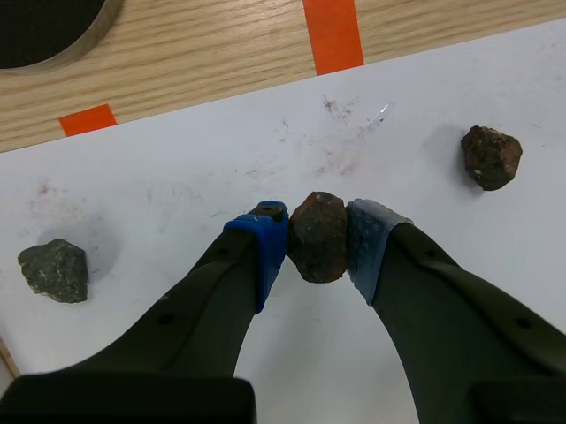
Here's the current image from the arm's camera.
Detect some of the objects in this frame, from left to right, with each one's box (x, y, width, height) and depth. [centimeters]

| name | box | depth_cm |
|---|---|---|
| white paper sheet | [0, 20, 566, 404] | 14.5 |
| gray rock | [18, 239, 70, 64] | 13.0 |

